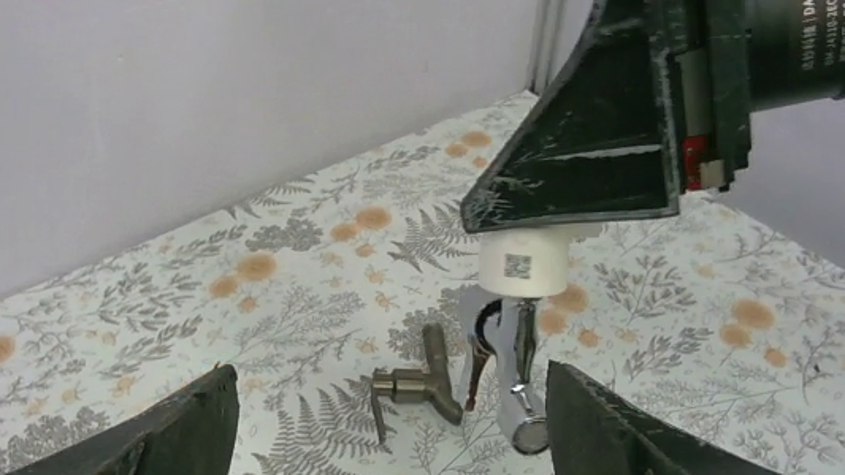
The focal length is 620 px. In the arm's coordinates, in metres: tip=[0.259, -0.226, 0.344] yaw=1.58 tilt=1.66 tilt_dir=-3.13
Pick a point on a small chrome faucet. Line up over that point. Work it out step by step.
Small chrome faucet: at (501, 325)
Going straight down, the gripper lands: below the image
Gap right in the image ≈ 0.047 m
Gap up in the image ≈ 0.099 m
Image right, in the arm's axes = (cos(yaw), sin(yaw)) = (cos(1.58), sin(1.58)) = (-0.009, 1.000)
Image up, in the arm's axes = (-sin(yaw), cos(yaw)) = (-1.000, -0.009)
Move = gap right × image right + gap up × image up = 0.047 × (-0.009, 1.000) + 0.099 × (-1.000, -0.009) = (-0.099, 0.046) m
Goal = tip + move = (0.259, -0.226) + (-0.099, 0.046) = (0.160, -0.180) m
Distance to move = √((-0.099)² + 0.046²) = 0.109 m
Lined up before moving (within 0.02 m)? 0.109 ≥ 0.02, so no
